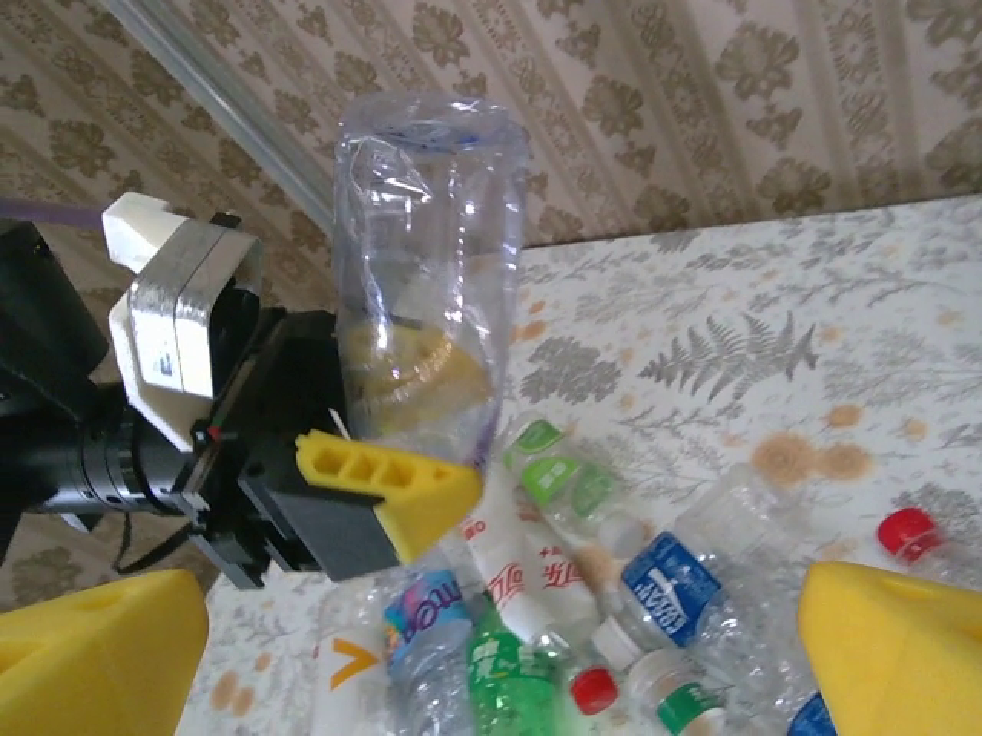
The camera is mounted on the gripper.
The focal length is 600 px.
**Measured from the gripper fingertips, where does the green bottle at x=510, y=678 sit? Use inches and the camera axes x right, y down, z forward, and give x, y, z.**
0.3, 6.9, 12.3

